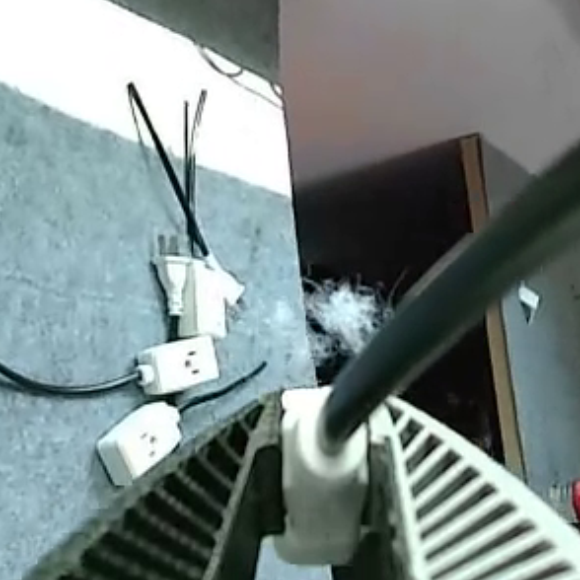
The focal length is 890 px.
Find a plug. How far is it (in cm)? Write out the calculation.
Location: (316, 504)
Edges: (282, 474), (367, 479)
Size in the image = sqrt((367 - 282)^2 + (479 - 474)^2) = 85 px
Real size ≈ 1.2 cm
Depth = focal length * real size / size in the image = 890 * 1.2 / 85 = 12.6 cm
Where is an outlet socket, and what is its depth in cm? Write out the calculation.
Location: (178, 365)
Edges: (172, 341), (182, 391)
Size in the image = sqrt((182 - 172)^2 + (391 - 341)^2) = 51 px
Real size ≈ 3.1 cm
Depth = focal length * real size / size in the image = 890 * 3.1 / 51 = 54.1 cm
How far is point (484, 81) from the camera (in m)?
0.96
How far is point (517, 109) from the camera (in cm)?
105.5
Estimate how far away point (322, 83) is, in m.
0.95
